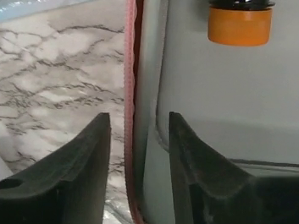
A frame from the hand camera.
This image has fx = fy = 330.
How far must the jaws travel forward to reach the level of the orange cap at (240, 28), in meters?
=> ~0.028 m
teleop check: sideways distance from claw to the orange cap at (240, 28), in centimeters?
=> 4.4 cm to the right
